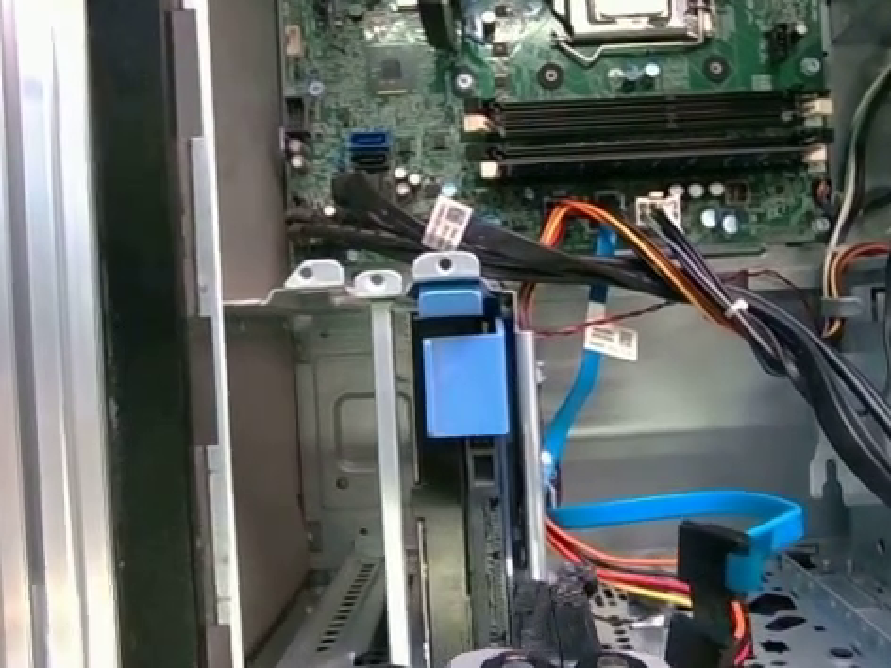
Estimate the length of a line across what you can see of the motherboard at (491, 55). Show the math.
Real size ≈ 24.2 cm
Endpoints: (285, 55), (823, 55)
Apparent size = 823 − 285 = 538 px
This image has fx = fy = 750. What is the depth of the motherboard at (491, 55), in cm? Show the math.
Depth = focal length × real size / apparent size = 750 × 24.2 / 538 = 33.7 cm
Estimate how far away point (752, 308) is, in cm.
28.4
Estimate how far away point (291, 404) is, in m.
0.334
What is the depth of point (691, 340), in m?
0.354
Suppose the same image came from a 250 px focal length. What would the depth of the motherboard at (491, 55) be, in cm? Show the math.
Depth = focal length × real size / apparent size = 250 × 24.2 / 538 = 11.2 cm
